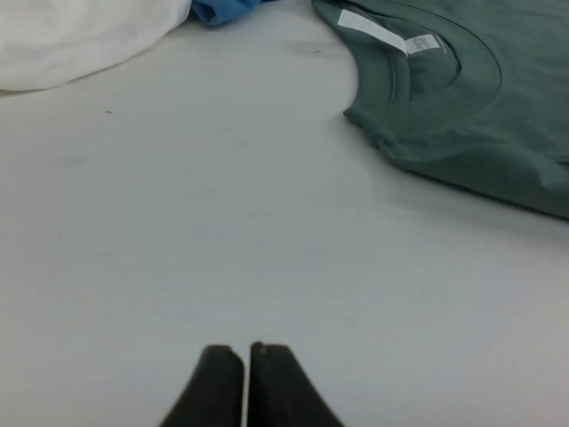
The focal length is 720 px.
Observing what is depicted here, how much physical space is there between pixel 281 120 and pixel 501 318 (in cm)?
16.2

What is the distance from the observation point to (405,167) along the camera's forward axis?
1.206ft

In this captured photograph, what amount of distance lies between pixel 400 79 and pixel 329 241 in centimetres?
13.9

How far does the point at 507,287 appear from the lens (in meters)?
0.317

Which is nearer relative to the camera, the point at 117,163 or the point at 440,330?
the point at 440,330

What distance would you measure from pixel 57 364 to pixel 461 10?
35.9cm

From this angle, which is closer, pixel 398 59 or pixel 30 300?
pixel 30 300

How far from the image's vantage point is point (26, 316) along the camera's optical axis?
28.5 cm

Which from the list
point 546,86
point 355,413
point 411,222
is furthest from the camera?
point 546,86

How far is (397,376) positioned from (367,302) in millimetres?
37

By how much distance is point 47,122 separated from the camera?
38.3 cm

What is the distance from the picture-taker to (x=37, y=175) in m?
0.349

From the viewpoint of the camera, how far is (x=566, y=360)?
290 millimetres

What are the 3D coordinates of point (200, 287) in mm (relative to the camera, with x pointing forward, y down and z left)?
(304, 31, 36)

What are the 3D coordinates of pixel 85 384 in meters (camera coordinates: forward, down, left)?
(0.263, 0.064, 0.074)

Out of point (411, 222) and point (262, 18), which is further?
point (262, 18)

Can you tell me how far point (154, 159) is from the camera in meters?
0.366

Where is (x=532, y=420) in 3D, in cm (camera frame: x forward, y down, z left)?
(26.8, 7.4, -8.9)

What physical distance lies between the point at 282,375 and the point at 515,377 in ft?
0.664

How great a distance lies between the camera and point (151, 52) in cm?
44.5

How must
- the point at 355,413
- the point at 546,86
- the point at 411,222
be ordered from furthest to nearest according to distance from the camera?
the point at 546,86
the point at 411,222
the point at 355,413

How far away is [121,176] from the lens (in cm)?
35.4

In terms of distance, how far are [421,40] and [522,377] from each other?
0.801 ft
